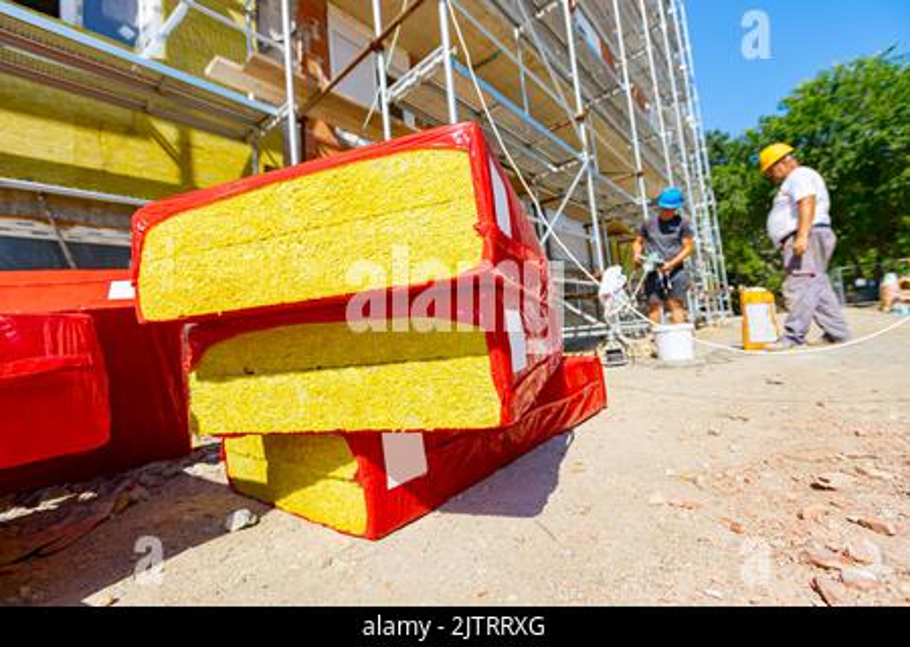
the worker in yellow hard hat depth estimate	419cm
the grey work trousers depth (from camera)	428cm
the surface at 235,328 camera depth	185cm
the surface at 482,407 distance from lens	150cm
